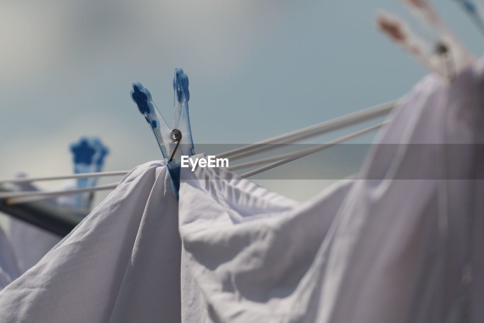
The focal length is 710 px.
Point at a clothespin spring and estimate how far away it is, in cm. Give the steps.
Position in the image: (176, 139)
Edge pixels: (169, 162), (177, 129)
Size in the image = √((177 - 169)² + (162 - 129)²) = 34 px
True size ≈ 2.0 cm
Depth = focal length · true size / size in the image = 710 · 2.0 / 34 = 41.8 cm
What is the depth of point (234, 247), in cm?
35.3
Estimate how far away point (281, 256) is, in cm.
33.4
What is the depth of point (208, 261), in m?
0.366
